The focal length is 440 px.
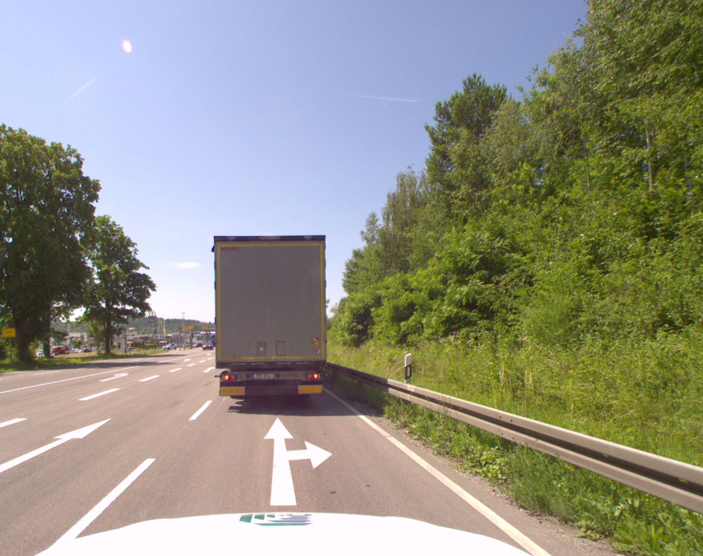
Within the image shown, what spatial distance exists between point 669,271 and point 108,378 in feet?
62.3

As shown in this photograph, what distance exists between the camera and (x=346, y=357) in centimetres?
2927

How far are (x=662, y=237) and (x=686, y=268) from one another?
84.0 inches

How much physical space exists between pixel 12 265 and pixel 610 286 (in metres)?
33.8

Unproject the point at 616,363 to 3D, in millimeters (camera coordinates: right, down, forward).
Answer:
(4402, 1512, 8464)

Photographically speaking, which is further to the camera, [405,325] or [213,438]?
[405,325]

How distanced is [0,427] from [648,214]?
16.2 meters

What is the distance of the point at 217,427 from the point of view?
7.67 meters

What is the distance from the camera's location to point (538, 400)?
29.8 feet

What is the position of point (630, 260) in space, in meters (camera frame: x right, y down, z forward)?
(5.87, -0.27, 11.11)

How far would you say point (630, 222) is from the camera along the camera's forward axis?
13.7 m

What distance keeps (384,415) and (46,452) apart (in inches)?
248

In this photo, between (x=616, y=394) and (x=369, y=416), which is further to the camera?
(x=369, y=416)

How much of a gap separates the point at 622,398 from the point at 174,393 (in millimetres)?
11051

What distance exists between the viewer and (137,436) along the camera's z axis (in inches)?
261

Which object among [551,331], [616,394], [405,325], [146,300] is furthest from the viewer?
[146,300]

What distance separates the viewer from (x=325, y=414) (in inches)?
367

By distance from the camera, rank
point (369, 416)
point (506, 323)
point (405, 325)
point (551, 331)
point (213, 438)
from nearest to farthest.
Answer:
point (213, 438) → point (369, 416) → point (551, 331) → point (506, 323) → point (405, 325)

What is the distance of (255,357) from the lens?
9.80 meters

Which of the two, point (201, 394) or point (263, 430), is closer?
point (263, 430)

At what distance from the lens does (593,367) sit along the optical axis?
9128 mm

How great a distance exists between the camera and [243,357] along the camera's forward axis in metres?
9.74

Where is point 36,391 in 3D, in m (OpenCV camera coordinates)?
(-10.37, 3.56, 12.65)
